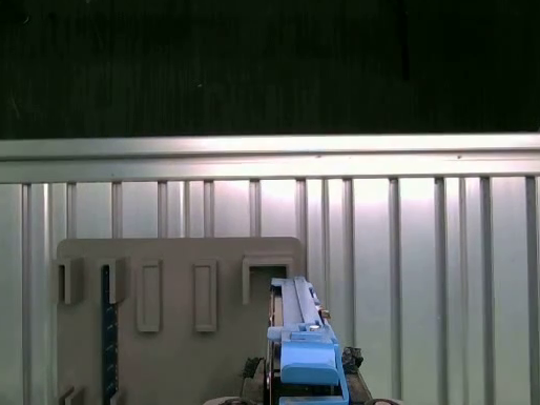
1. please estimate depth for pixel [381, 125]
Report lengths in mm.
1168mm from the camera.
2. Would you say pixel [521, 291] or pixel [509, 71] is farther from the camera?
Pixel [509, 71] is further.
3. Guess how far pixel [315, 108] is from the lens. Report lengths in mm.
Estimated at 1170mm.
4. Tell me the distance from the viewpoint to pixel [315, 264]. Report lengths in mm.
About 356mm from the camera.
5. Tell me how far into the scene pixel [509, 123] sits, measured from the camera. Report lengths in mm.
Depth: 1170mm.
